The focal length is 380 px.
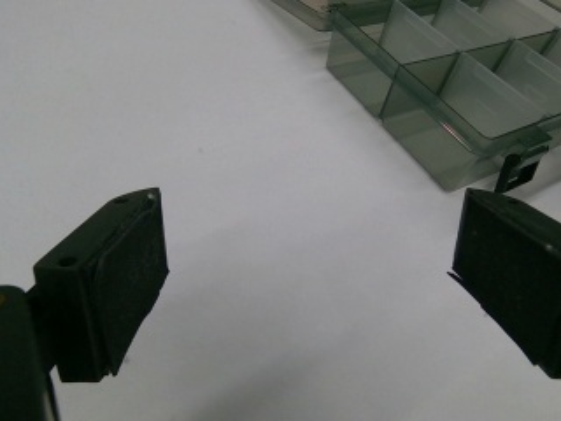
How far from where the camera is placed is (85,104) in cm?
21.8

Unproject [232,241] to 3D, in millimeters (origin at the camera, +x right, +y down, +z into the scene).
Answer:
(-22, 14, 175)

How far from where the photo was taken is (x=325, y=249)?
17.7 centimetres

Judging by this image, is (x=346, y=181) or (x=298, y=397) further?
(x=346, y=181)

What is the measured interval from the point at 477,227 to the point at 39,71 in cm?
25.6

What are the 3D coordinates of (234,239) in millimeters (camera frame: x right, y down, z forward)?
(-21, 13, 175)

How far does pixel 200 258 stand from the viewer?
168 mm

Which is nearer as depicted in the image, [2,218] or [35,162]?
[2,218]

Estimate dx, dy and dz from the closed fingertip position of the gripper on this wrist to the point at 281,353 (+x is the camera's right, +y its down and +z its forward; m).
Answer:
(-0.012, 0.053, 0.036)

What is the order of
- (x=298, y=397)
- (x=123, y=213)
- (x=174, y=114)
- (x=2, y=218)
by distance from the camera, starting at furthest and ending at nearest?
(x=174, y=114) > (x=2, y=218) > (x=298, y=397) > (x=123, y=213)

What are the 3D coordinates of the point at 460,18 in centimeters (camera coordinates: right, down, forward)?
(12.7, -13.6, 26.6)

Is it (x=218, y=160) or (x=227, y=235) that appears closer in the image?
(x=227, y=235)

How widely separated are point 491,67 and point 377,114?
8.6cm

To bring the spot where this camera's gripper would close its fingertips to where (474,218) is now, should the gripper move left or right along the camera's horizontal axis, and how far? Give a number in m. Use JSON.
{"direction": "right", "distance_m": 0.029}

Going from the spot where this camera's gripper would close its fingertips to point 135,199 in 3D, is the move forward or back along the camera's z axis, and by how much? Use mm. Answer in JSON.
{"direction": "back", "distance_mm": 17}

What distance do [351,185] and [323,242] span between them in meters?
0.042

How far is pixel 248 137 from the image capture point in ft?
0.711

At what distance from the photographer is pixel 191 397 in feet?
0.440

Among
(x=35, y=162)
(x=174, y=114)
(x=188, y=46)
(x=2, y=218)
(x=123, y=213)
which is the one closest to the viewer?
(x=123, y=213)

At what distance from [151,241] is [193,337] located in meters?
0.068

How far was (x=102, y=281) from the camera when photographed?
7.3cm

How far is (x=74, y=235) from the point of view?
79mm

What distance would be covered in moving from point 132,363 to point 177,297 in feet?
0.096

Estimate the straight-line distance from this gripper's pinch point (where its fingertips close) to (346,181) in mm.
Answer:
98

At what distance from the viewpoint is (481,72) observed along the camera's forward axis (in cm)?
21.3

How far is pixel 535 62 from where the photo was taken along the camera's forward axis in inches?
9.06

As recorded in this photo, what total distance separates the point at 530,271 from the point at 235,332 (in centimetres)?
11.0
